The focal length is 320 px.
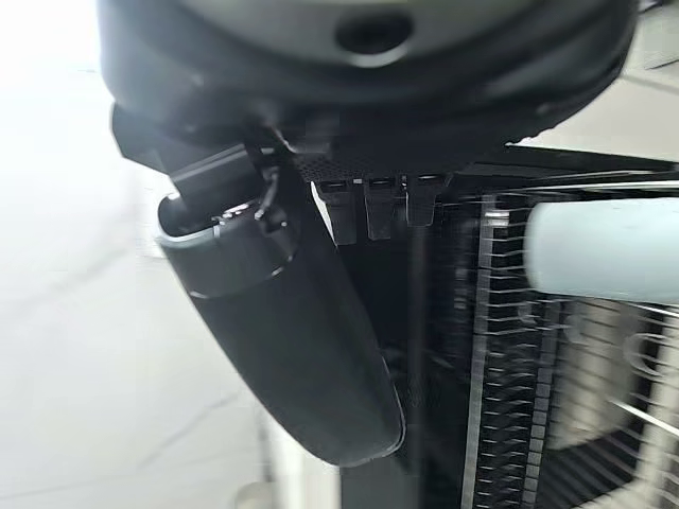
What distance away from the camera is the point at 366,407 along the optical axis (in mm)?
83

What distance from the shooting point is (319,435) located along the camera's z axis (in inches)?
3.37

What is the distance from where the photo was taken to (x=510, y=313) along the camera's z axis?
0.392 m

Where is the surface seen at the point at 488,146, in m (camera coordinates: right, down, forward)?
(0.028, -0.022, 0.060)

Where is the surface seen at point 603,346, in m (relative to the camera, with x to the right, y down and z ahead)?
(0.386, 0.119, 0.463)

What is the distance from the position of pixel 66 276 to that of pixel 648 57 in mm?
1195

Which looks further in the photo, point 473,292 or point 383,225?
point 473,292

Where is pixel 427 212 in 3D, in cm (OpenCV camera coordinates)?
(4.2, -2.5, 15.0)

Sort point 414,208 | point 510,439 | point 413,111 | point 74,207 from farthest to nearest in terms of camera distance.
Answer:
point 74,207
point 510,439
point 414,208
point 413,111

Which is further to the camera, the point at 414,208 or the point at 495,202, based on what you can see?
the point at 495,202

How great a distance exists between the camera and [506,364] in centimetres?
40.6

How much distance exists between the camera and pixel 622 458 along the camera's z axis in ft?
1.769

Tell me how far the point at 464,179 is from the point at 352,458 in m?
0.321

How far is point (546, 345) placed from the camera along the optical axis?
424 millimetres

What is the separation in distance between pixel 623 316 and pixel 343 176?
57.8cm

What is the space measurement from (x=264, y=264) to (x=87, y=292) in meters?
0.791

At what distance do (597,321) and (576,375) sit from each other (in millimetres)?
83

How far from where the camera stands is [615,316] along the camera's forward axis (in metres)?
0.461

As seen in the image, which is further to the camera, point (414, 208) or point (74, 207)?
point (74, 207)

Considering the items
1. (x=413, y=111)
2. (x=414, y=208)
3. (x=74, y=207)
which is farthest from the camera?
(x=74, y=207)

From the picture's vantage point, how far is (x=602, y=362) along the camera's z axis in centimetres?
46.9

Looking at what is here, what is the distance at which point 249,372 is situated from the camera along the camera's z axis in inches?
2.91

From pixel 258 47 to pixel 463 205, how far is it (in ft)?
1.130
